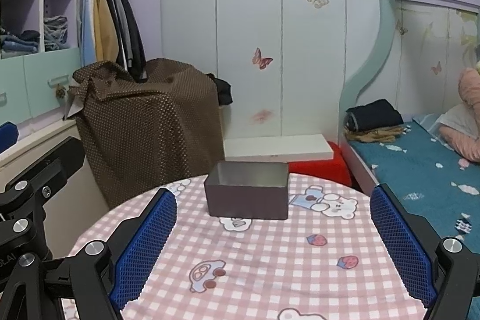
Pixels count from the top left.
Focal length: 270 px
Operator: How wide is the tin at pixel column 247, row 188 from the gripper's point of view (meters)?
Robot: 0.142 m or so.
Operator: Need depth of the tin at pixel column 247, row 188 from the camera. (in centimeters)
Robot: I'd estimate 43.9 cm.
